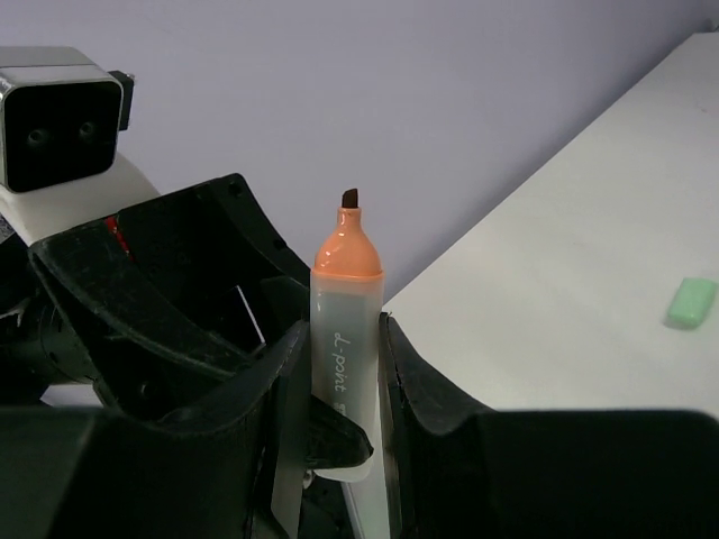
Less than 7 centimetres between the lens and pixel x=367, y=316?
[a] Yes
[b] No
b
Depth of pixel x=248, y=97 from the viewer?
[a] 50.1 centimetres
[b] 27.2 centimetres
a
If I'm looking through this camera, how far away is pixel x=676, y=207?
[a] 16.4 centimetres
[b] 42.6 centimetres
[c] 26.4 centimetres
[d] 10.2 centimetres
b
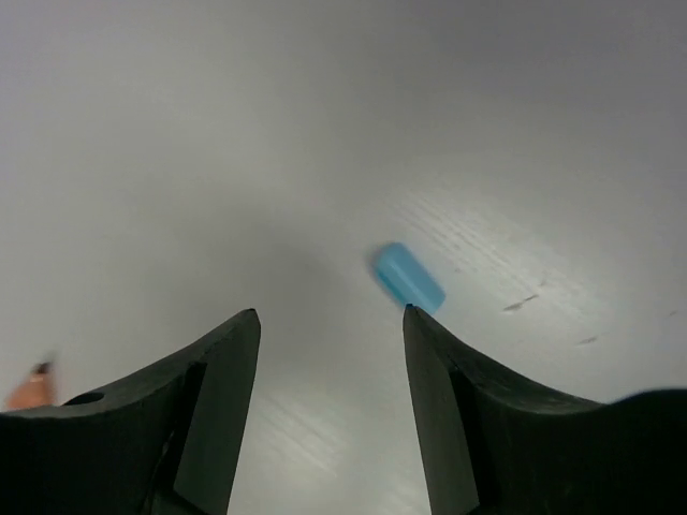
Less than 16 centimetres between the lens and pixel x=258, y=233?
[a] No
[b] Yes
a
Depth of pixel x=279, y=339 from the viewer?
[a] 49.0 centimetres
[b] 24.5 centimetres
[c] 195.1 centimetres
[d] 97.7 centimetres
b
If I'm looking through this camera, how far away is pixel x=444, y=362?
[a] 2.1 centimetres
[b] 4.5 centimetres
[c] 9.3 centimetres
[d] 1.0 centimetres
c
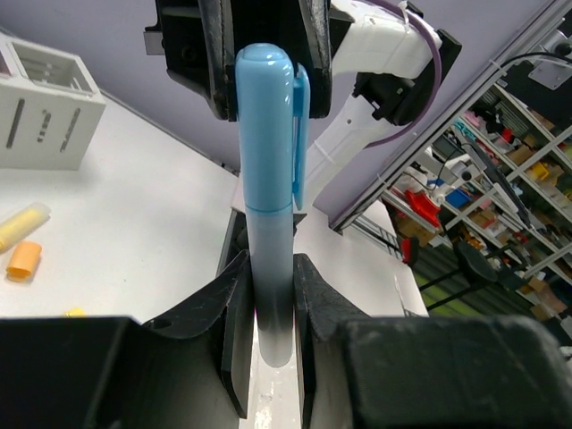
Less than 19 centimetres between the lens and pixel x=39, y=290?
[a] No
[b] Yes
a
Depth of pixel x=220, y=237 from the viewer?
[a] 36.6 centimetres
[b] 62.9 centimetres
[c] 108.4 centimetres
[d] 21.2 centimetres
b
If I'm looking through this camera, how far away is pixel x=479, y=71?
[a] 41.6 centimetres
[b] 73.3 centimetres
b
